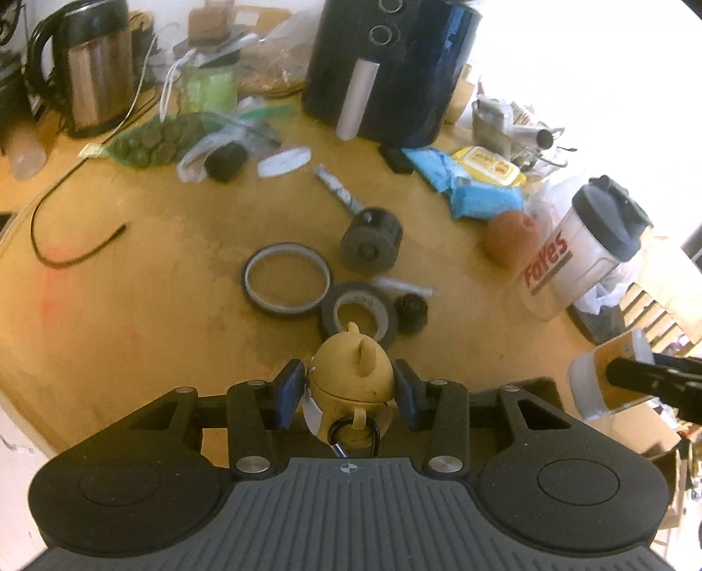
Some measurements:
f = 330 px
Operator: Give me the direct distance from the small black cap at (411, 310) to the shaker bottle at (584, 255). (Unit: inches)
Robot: Looks like 7 in.
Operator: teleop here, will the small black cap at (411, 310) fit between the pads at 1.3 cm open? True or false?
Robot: False.
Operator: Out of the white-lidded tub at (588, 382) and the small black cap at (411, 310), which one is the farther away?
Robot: The more distant is the small black cap.
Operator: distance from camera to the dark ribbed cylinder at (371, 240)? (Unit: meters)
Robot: I'd estimate 0.31 m.
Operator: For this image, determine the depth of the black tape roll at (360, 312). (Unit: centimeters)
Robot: The depth is 32 cm.
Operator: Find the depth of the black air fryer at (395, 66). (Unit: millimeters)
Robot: Close to 395 mm.
